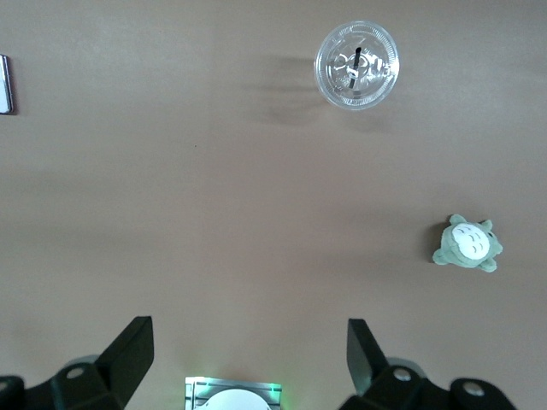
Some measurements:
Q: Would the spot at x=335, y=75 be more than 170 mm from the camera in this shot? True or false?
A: True.
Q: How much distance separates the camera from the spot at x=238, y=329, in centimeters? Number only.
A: 64.3
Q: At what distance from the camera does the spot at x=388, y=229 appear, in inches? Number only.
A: 23.2
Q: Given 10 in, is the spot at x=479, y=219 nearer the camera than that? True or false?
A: False.
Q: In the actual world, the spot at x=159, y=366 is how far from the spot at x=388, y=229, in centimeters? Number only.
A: 52.7
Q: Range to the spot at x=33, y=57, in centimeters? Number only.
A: 50.9
